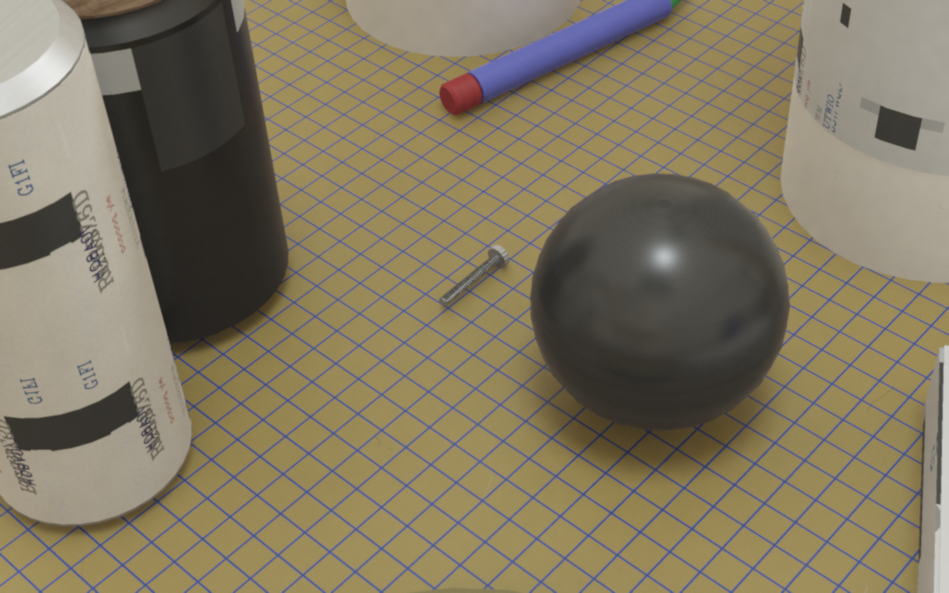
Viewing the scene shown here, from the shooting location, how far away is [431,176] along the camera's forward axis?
468 mm

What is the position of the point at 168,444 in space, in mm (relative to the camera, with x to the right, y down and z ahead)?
(-78, 38, 370)

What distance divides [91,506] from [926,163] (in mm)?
240

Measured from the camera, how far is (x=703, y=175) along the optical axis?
463 mm

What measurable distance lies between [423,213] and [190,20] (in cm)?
12.6

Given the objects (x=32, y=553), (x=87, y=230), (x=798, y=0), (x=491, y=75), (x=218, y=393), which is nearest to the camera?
(x=87, y=230)

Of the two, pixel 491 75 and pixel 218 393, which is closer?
pixel 218 393

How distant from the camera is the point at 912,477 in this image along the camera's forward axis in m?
0.372

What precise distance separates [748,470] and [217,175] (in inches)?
6.27

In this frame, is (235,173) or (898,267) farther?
(898,267)

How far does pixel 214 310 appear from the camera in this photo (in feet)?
1.334

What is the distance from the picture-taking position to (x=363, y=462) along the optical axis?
38.4 cm

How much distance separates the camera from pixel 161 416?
1.190ft

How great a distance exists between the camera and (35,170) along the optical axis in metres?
0.295

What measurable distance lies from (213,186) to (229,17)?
0.150ft

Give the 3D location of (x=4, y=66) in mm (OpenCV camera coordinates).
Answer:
(-94, -46, 288)

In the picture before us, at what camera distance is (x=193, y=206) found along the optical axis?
380mm
